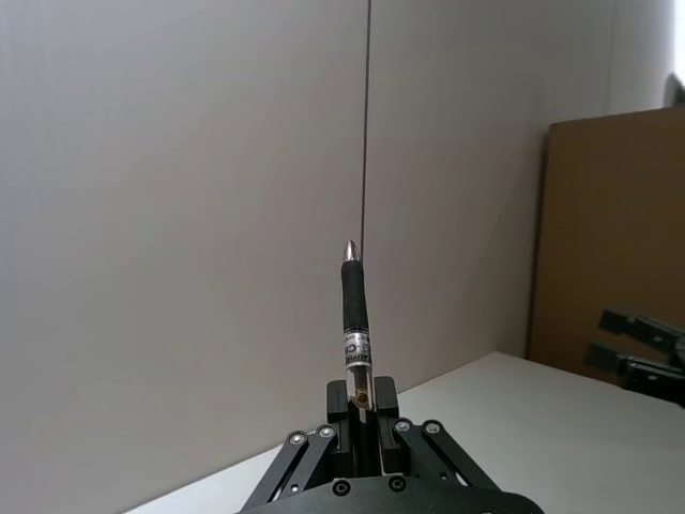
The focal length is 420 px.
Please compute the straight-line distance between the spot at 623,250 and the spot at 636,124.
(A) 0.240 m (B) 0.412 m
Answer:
(A)
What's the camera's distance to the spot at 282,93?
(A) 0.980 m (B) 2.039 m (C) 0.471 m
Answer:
(C)
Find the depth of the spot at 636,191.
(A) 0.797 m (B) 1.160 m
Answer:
(A)
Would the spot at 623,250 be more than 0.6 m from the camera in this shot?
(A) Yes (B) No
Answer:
(A)
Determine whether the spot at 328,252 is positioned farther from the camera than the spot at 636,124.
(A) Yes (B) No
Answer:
(B)
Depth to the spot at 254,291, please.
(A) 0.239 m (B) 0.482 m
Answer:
(B)
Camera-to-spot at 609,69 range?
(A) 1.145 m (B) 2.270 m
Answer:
(A)
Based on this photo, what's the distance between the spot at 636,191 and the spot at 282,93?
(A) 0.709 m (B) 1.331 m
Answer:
(A)
